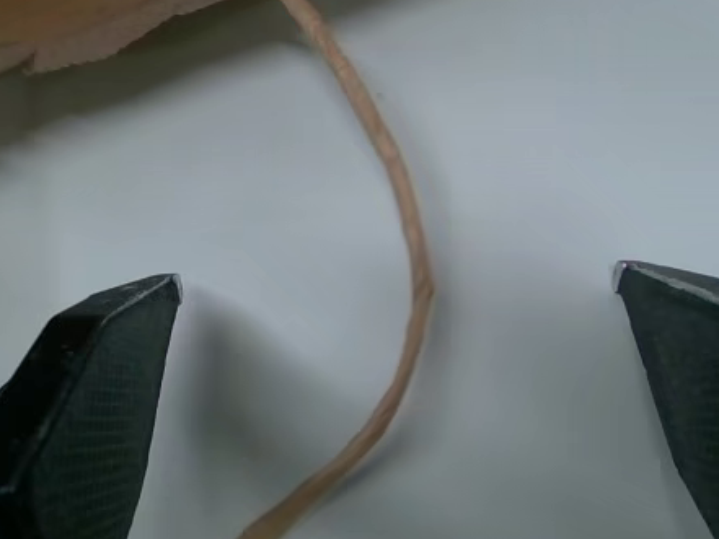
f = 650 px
Measured from the camera, the spot at 70,158 is 5.1 inches away.
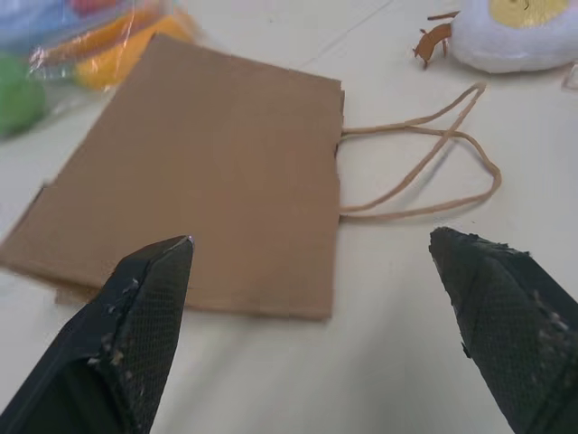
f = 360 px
Measured from the camera, the spot at 344,108 is 11.0 inches away.
